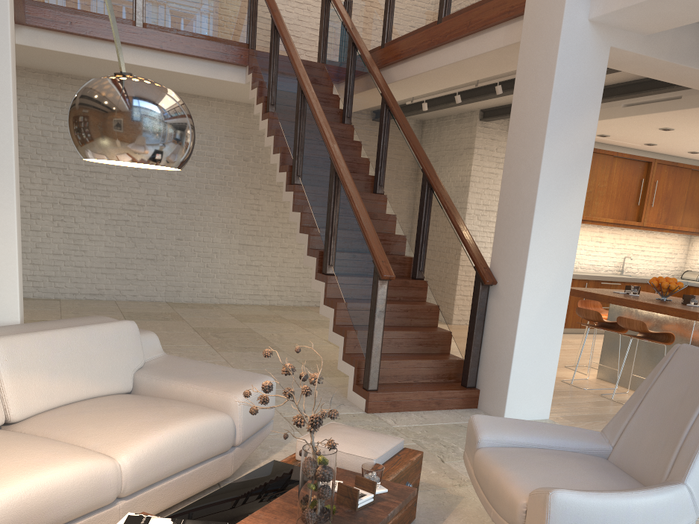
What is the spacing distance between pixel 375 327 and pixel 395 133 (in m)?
2.58

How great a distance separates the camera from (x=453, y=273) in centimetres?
556

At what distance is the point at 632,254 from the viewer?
1098 cm

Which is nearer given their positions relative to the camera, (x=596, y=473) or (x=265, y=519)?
(x=265, y=519)

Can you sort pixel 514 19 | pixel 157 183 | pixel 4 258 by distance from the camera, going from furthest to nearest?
pixel 157 183 > pixel 514 19 > pixel 4 258

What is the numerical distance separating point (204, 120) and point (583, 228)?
597cm

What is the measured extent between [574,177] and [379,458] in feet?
9.73

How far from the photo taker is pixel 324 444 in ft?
6.37

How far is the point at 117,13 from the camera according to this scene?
7692 millimetres

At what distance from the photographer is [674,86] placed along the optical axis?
21.5 feet

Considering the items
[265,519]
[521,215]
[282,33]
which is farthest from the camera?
[282,33]

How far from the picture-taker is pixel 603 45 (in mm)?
4833

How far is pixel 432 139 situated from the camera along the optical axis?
10.6m

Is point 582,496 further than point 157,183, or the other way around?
point 157,183

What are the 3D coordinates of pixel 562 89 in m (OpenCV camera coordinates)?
(1.46, -1.17, 4.73)

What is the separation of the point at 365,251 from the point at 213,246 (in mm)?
5124

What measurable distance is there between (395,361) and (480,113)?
5.43 metres

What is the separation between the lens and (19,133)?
8.65 m

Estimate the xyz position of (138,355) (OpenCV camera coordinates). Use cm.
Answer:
(-117, 51, 359)

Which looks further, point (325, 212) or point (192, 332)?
point (192, 332)

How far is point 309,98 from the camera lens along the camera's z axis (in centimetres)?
626

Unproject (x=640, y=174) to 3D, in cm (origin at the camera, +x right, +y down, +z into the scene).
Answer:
(448, -132, 1032)

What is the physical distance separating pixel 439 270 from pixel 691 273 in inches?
290
